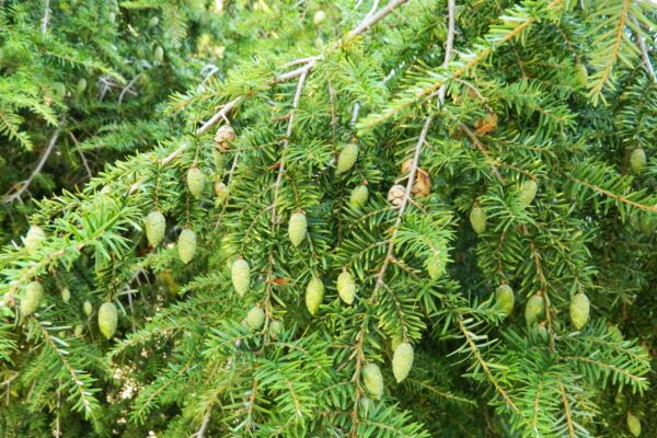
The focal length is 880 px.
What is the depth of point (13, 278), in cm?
45.7
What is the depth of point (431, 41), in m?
0.606
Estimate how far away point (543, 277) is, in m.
0.510
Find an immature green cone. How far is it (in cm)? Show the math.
Location: (402, 360)
Endpoints: (399, 381), (405, 342)
Size in the image = √((405 - 399)² + (381 - 342)²) = 39 px
True size ≈ 2.1 cm
Distance from the camera = focal length × true size / size in the image = 880 × 2.1 / 39 = 47.4 cm
